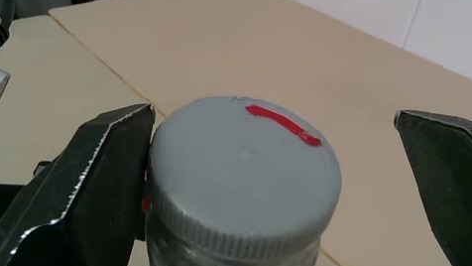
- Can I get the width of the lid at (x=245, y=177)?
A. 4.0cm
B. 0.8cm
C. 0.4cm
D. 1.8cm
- A.
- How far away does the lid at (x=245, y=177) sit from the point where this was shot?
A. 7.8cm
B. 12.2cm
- A.
